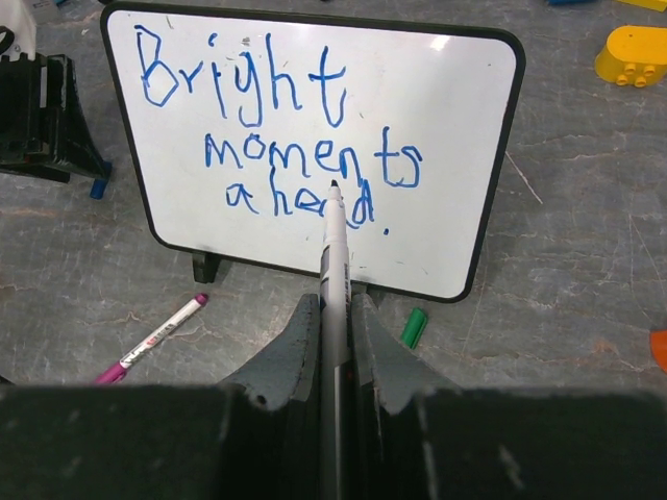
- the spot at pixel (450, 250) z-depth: 34.6 cm.
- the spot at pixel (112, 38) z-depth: 33.4 cm.
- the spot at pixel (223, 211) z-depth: 39.4 cm.
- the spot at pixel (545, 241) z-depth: 39.5 cm.
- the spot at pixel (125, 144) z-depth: 50.3 cm.
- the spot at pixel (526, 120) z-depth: 42.8 cm.
